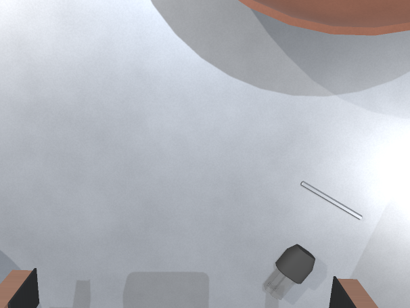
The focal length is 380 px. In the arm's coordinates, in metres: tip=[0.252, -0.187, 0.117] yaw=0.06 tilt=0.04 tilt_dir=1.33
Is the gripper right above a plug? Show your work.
Plug: pixel (289, 271)
Spot straight below the gripper: (185, 195)
Gap right in the picture ≈ 0.060 m
Gap up in the picture ≈ -0.040 m
Picture right, in the arm's axes = (cos(yaw), sin(yaw)) = (cos(0.06), sin(0.06)) = (0.998, 0.060)
Picture up, in the arm's axes = (-sin(yaw), cos(yaw)) = (-0.060, 0.998)
Move = gap right × picture right + gap up × picture up = 0.060 × (0.998, 0.060) + (-0.040) × (-0.060, 0.998) = (0.062, -0.036) m
New position = tip + move = (0.252, -0.187) + (0.062, -0.036) = (0.314, -0.223) m
Distance to move = √(0.062² + (-0.036)²) = 0.072 m
Lined up (within 0.02 m)? 0.072 ≥ 0.02, so no
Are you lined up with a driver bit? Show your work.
Driver bit: pixel (330, 200)
Spot straight below the gripper: (185, 195)
Gap right in the picture ≈ 0.083 m
Gap up in the picture ≈ -0.001 m
Picture right, in the arm's axes = (cos(yaw), sin(yaw)) = (cos(0.06), sin(0.06)) = (0.998, 0.060)
Picture up, in the arm's axes = (-sin(yaw), cos(yaw)) = (-0.060, 0.998)
Move = gap right × picture right + gap up × picture up = 0.083 × (0.998, 0.060) + (-0.001) × (-0.060, 0.998) = (0.083, 0.004) m
New position = tip + move = (0.252, -0.187) + (0.083, 0.004) = (0.335, -0.183) m
Distance to move = √(0.083² + 0.004²) = 0.083 m
Lined up (within 0.02 m)? 0.083 ≥ 0.02, so no
